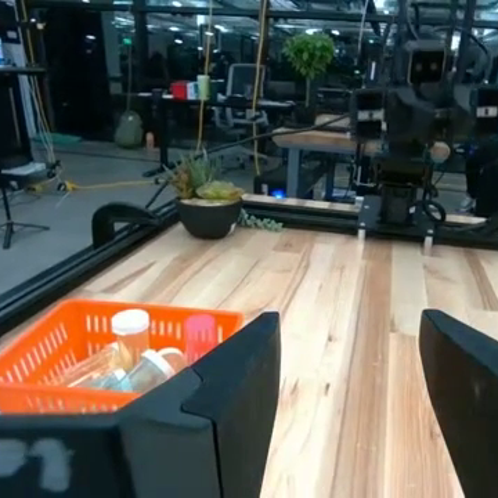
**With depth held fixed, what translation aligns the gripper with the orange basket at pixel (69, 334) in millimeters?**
About 211 mm to the left and 131 mm down.

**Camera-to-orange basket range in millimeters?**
Roughly 364 mm.

